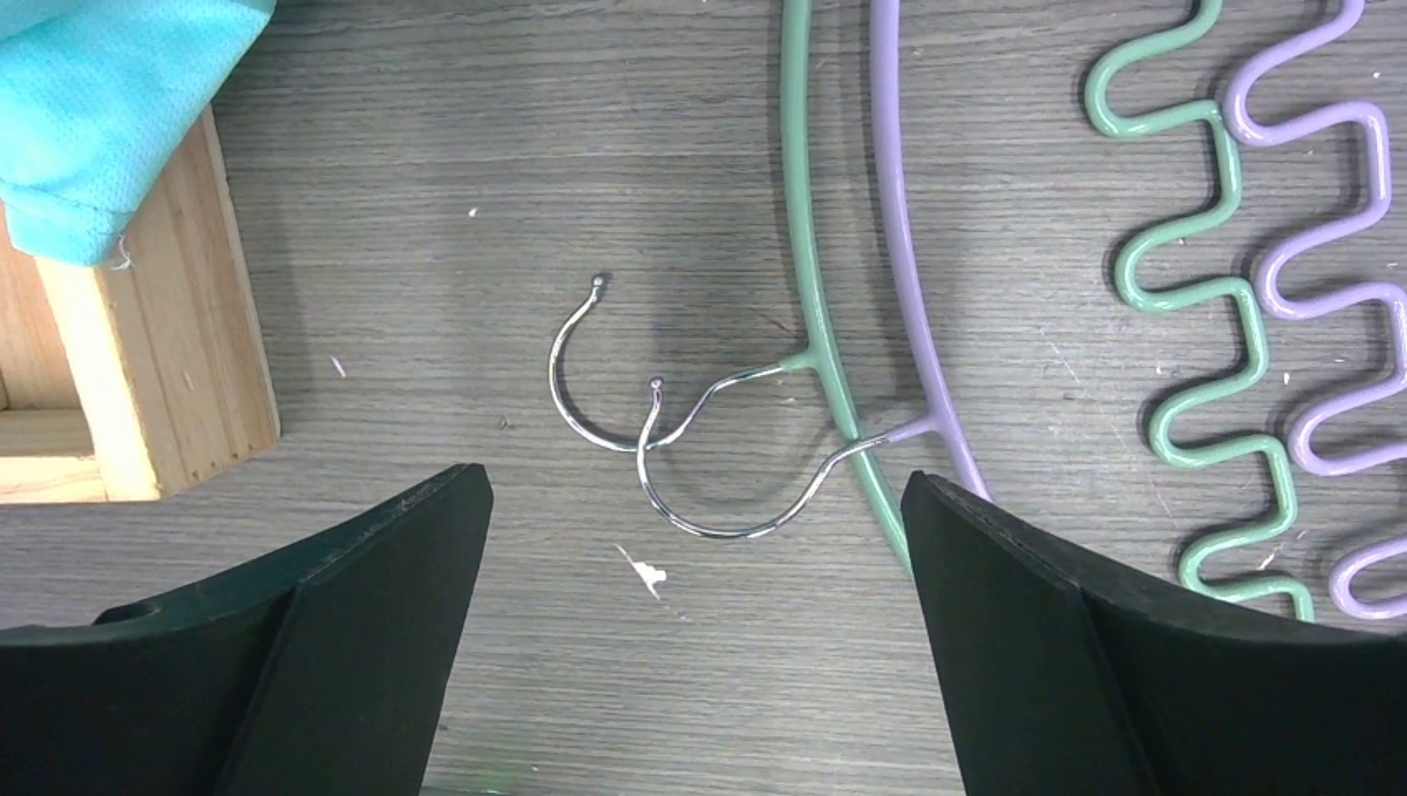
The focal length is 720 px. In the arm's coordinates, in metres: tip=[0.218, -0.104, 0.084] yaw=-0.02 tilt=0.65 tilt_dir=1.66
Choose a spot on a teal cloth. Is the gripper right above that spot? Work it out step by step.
Teal cloth: at (115, 65)
Where the gripper would land: (714, 406)
Error right in the image ≈ -0.135 m
Error up in the image ≈ 0.089 m
Image right, in the arm's axes = (cos(yaw), sin(yaw)) = (cos(-0.02), sin(-0.02)) = (1.000, -0.020)
Image up, in the arm's axes = (-sin(yaw), cos(yaw)) = (0.020, 1.000)
Move = error right × image right + error up × image up = -0.135 × (1.000, -0.020) + 0.089 × (0.020, 1.000) = (-0.133, 0.092) m
Target = tip + move = (0.218, -0.104) + (-0.133, 0.092) = (0.085, -0.012) m
Distance to move = √((-0.133)² + 0.092²) = 0.162 m
Lined up (within 0.02 m)? 0.162 ≥ 0.02, so no
